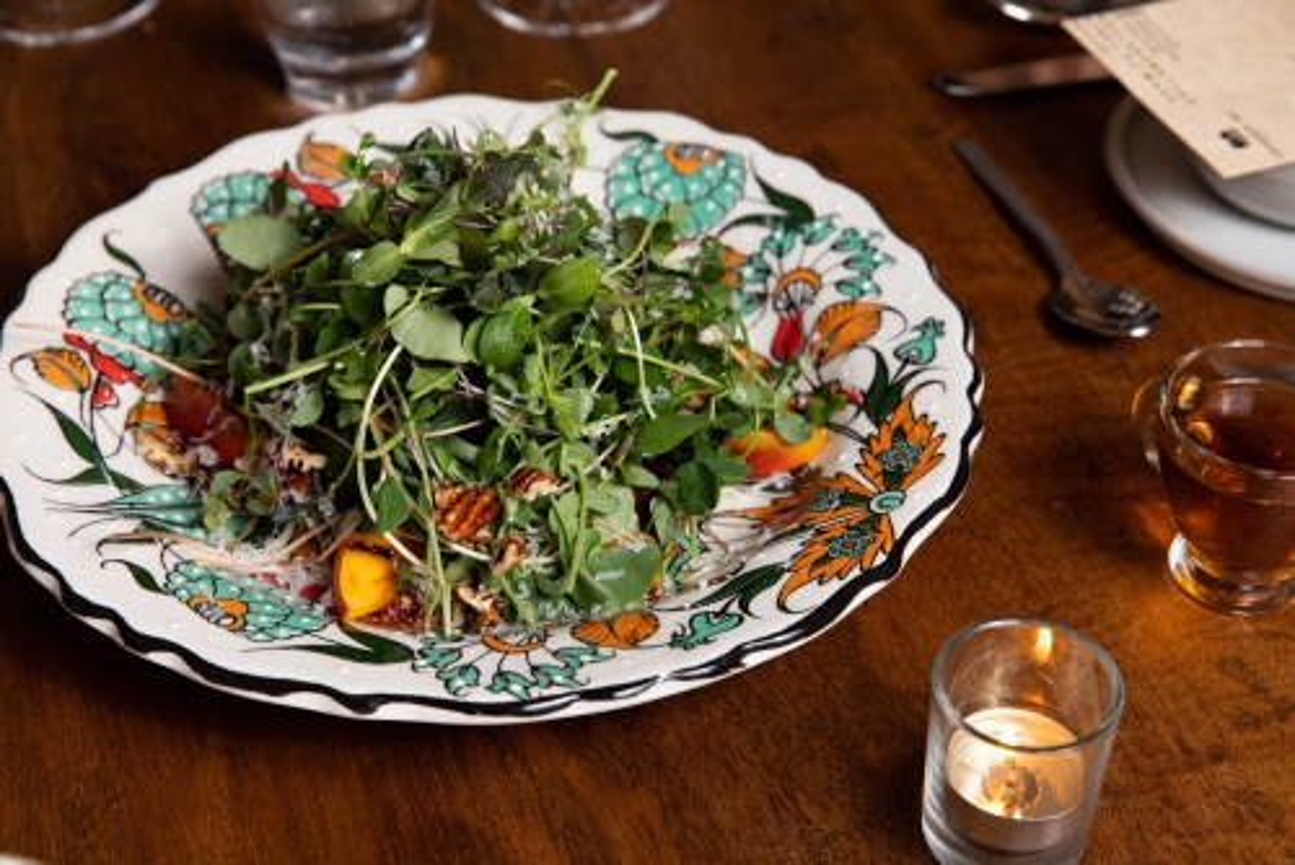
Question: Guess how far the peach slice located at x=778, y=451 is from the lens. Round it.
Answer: 74 centimeters from the camera.

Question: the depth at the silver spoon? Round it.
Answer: 82 centimeters from the camera.

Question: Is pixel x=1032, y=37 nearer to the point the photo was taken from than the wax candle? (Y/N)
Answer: N

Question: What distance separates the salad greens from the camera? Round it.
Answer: 69 centimeters, roughly.

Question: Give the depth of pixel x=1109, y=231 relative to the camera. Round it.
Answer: I'd estimate 86 centimeters.

